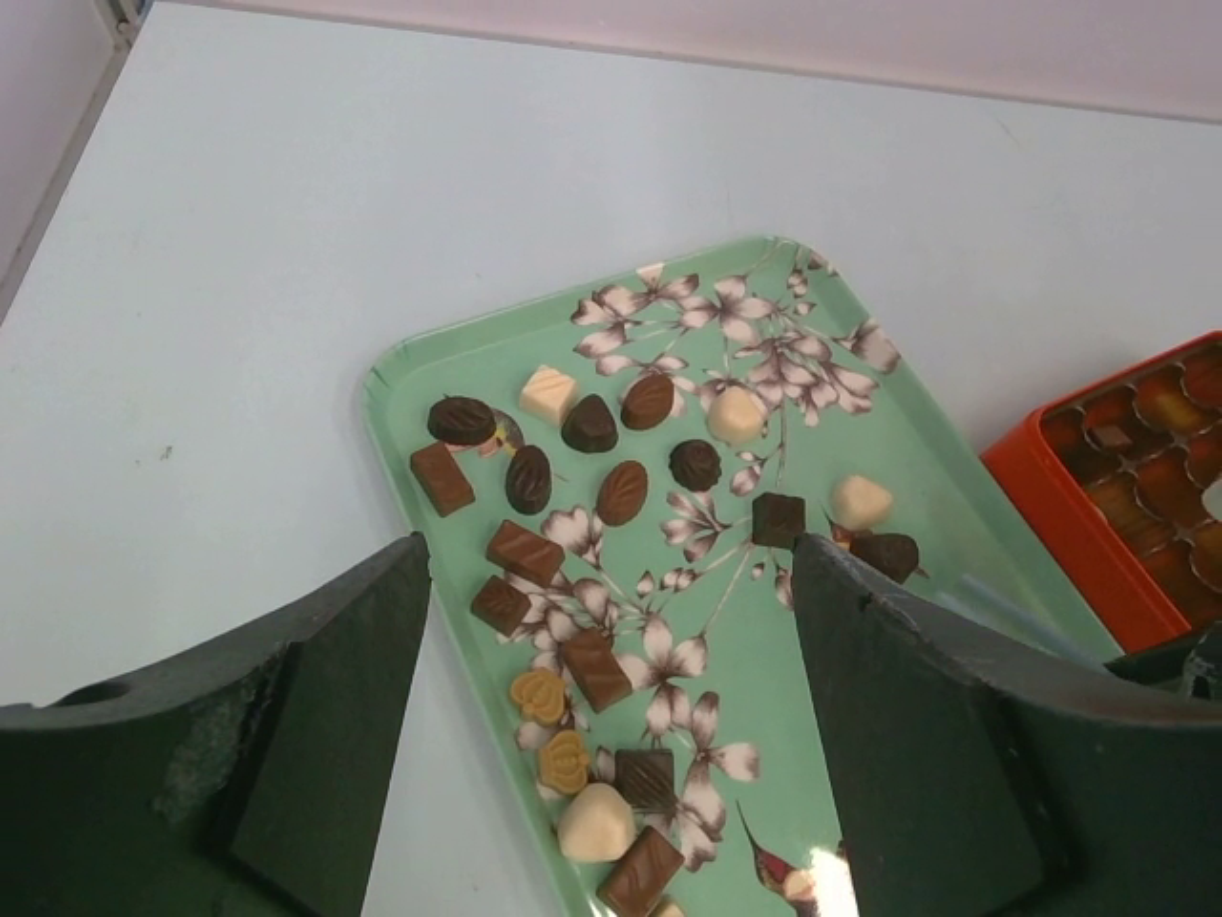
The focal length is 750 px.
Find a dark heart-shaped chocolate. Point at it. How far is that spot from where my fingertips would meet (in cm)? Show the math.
Where the fingertips would meet: at (608, 553), depth ~ 14.9 cm
Dark heart-shaped chocolate: at (587, 430), depth ~ 40.0 cm
Ahead = object depth - fingertip depth = 40.0 - 14.9 = 25.1 cm
Right of the fingertips ~ -1.4 cm
Down from the fingertips ~ -3.6 cm
Straight-line distance = sqrt(ahead**2 + right**2 + down**2) = sqrt(25.1**2 + (-1.4)**2 + (-3.6)**2) = 25.4 cm
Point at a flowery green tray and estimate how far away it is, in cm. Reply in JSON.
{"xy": [757, 314], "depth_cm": 47.4}
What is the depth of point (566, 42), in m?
0.594
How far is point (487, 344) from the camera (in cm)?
43.3
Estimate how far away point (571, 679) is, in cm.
35.1
